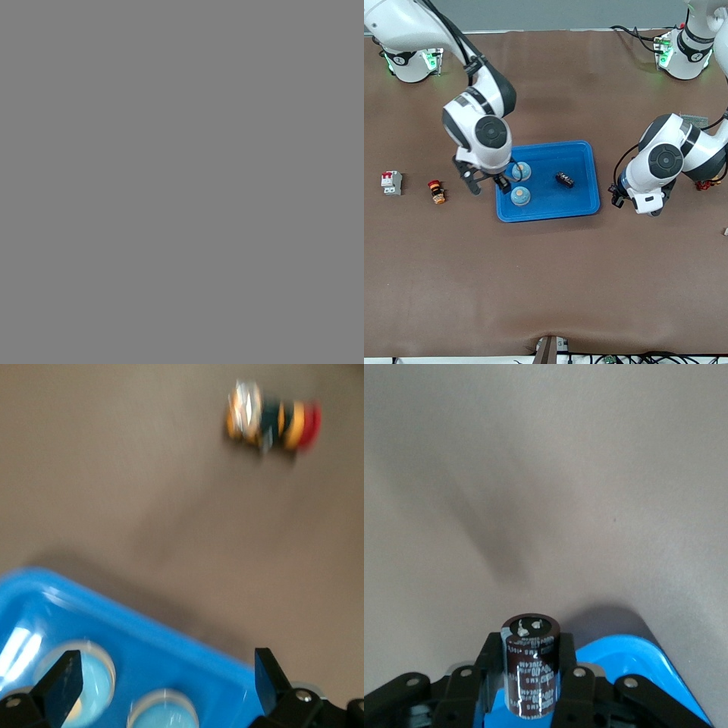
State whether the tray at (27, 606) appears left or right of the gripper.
Left

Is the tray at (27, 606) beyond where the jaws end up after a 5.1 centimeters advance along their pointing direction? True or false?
True

